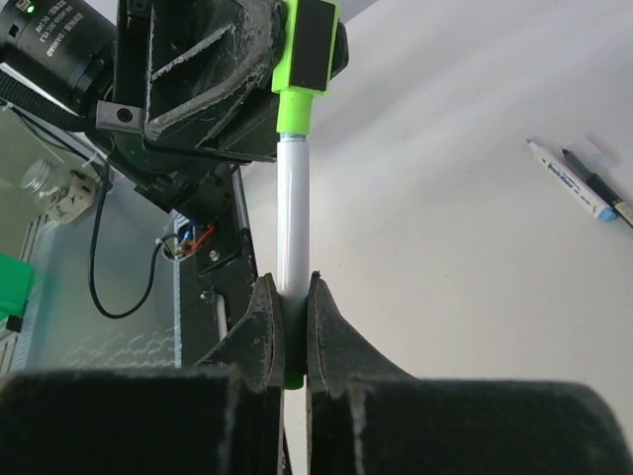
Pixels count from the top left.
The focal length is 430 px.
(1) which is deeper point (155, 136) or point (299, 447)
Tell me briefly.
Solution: point (155, 136)
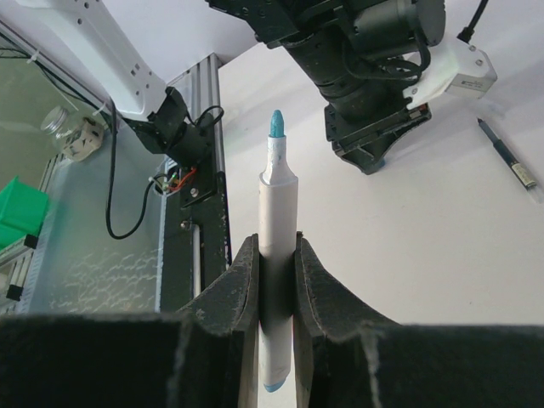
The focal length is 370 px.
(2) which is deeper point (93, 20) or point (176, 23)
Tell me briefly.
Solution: point (176, 23)
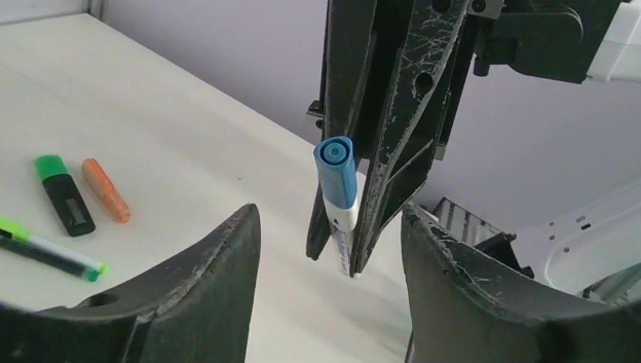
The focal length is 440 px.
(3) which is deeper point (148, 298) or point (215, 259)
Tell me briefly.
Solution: point (215, 259)
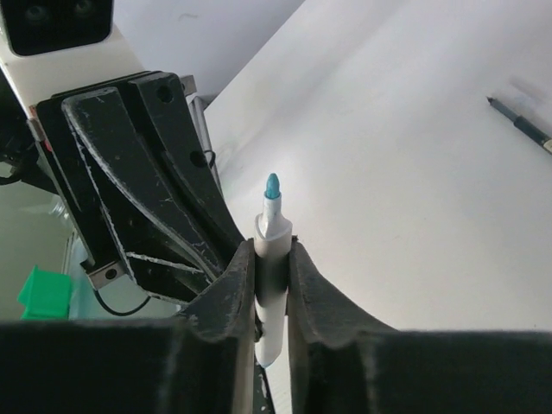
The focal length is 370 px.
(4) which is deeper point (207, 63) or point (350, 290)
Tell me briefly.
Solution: point (207, 63)
